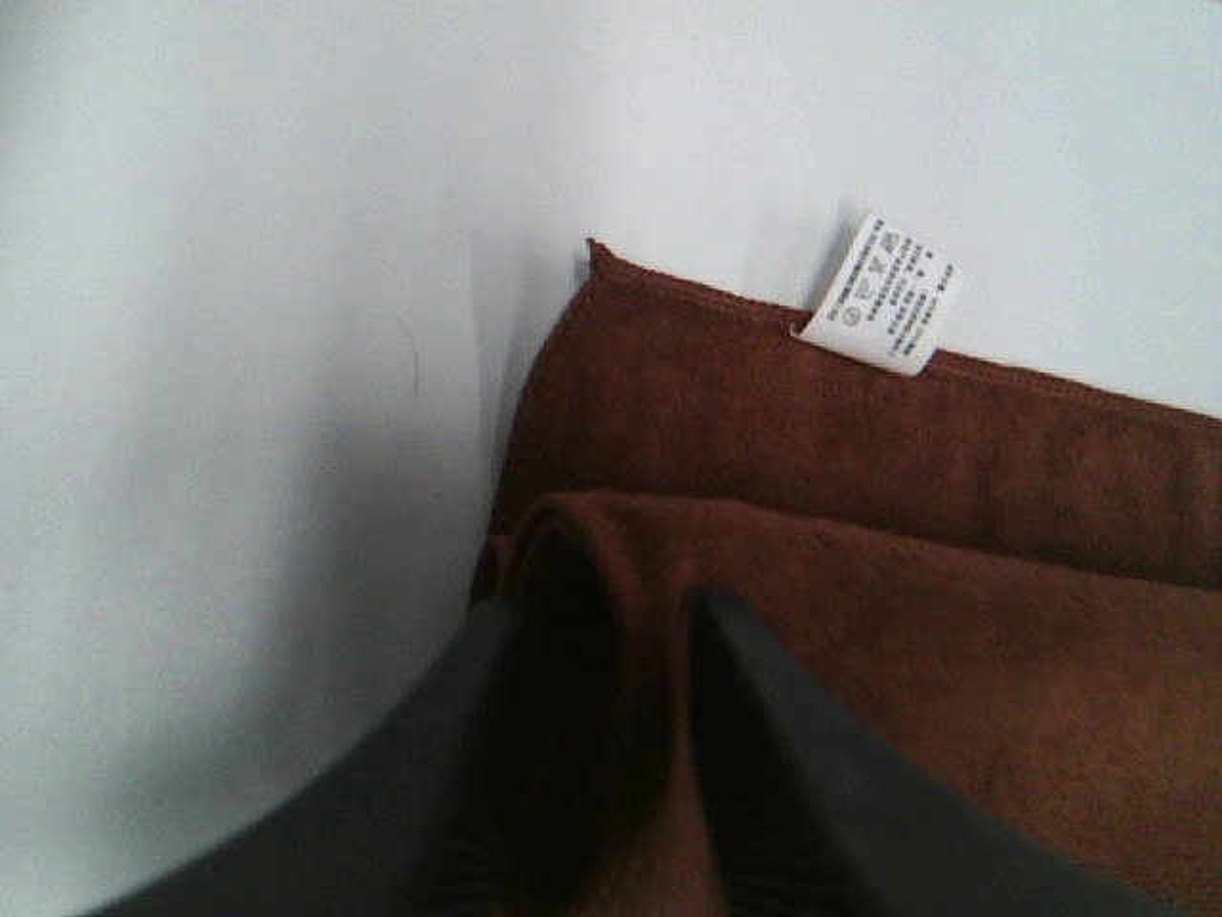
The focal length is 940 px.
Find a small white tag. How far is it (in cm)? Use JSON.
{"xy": [881, 316], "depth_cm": 19.4}
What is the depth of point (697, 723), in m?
0.117
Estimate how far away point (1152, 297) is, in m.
0.229
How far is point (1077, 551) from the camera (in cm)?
21.1
